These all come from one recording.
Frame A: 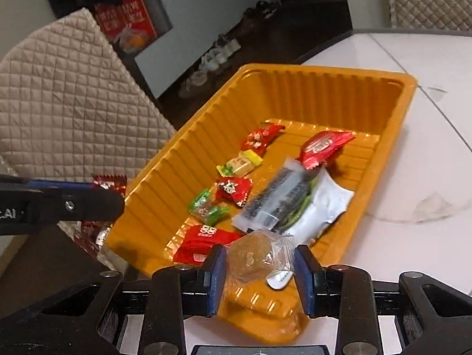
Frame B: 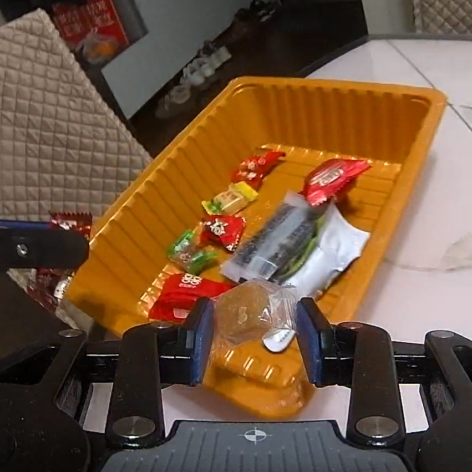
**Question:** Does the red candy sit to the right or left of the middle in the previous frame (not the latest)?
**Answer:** right

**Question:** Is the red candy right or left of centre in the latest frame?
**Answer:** right

